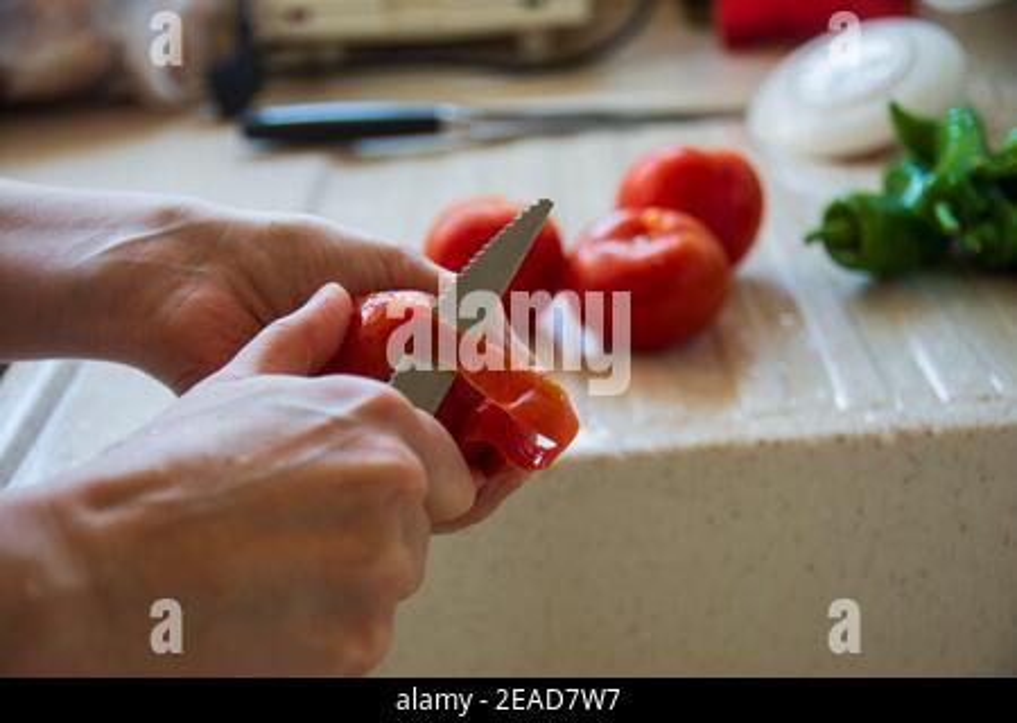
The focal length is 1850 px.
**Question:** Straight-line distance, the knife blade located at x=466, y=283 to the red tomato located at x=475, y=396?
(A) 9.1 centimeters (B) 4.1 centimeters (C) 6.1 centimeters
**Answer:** B

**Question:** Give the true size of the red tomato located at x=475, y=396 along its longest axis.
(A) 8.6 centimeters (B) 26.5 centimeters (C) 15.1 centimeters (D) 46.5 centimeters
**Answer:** A

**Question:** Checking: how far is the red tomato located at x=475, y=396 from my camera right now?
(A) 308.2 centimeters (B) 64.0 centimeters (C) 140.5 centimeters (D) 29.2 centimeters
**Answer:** B

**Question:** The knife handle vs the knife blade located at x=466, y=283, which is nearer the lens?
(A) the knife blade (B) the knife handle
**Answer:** A

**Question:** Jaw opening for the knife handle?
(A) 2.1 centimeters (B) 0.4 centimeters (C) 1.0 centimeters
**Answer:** A

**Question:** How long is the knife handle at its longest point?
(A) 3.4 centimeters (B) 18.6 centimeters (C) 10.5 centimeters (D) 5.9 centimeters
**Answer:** C

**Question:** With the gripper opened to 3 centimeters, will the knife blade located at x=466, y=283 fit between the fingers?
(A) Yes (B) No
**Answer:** A

